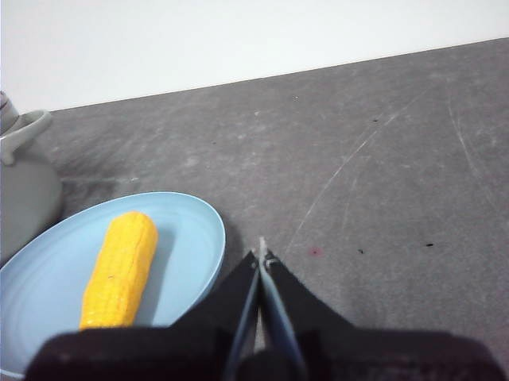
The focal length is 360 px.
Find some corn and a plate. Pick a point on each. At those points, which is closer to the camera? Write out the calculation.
Corn: at (112, 297), depth ≈ 24.7 cm
Plate: at (44, 278), depth ≈ 32.2 cm
Comparison: 24.7 < 32.2
Closer: corn
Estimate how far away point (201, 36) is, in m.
0.703
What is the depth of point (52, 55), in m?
0.741
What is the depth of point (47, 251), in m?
0.341
